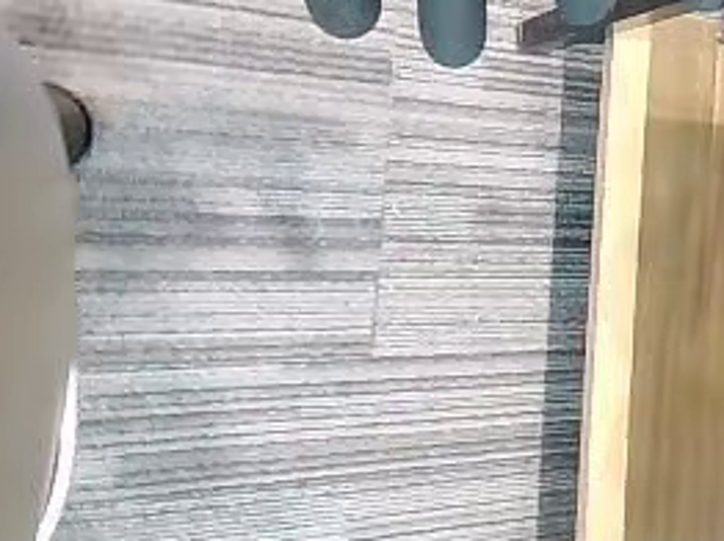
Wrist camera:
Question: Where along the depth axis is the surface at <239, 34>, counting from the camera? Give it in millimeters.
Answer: 561 mm.

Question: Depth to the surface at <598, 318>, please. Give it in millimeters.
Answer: 560 mm.

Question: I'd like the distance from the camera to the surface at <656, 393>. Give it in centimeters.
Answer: 56.1 cm.

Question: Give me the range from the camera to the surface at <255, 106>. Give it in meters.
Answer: 0.572 m.

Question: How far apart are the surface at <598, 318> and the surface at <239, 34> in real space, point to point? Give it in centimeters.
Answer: 30.9 cm.

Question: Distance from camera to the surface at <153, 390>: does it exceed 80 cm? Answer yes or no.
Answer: No.

